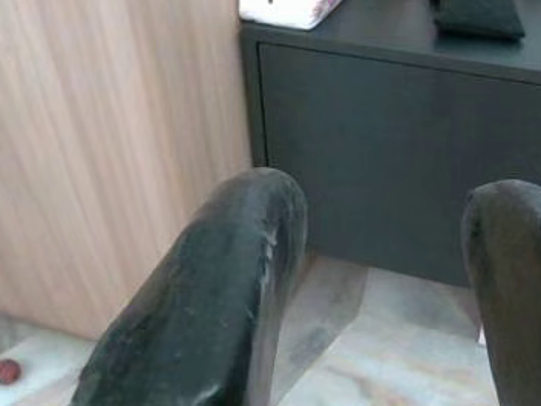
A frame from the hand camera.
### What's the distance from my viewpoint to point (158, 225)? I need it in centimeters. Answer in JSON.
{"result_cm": 75.1}

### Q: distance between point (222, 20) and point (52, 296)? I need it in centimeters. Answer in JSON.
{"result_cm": 49.8}

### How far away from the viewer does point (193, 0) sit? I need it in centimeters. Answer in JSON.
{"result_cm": 65.1}

